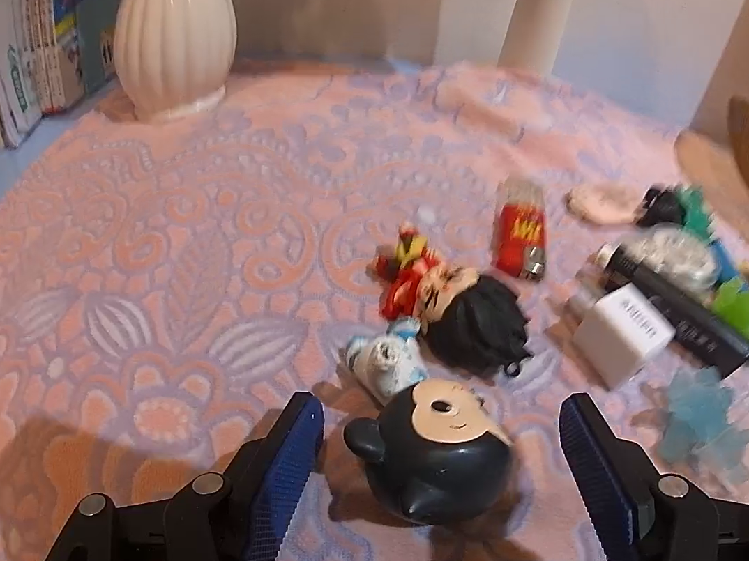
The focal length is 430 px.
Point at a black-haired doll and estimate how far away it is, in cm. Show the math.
Position in the image: (464, 304)
Endpoints: (428, 347), (477, 270)
Apparent size = √((477 − 428)² + (347 − 270)²) = 91 px
True size ≈ 3.1 cm
Distance = focal length × true size ÷ apparent size = 430 × 3.1 ÷ 91 = 14.6 cm
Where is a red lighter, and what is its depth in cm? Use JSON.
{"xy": [519, 235], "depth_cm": 19.5}
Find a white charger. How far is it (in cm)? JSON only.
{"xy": [624, 336], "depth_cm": 14.2}
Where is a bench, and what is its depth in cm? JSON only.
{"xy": [129, 270], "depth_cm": 14.5}
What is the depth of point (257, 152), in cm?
21.8
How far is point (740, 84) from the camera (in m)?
0.394
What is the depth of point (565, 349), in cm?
16.4
